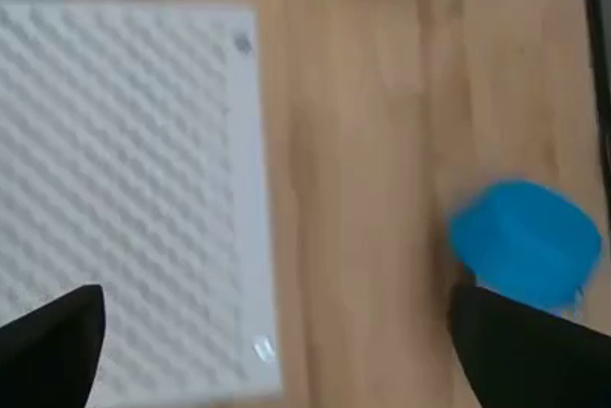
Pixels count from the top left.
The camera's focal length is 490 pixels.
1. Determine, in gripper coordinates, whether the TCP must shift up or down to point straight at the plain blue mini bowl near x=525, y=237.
down
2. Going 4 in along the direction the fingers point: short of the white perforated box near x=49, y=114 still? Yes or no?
yes
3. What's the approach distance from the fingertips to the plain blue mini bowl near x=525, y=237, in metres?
0.25 m
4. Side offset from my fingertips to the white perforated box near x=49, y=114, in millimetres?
left 108 mm
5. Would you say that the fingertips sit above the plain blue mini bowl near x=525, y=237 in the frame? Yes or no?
no
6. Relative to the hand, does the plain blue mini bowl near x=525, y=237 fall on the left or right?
right
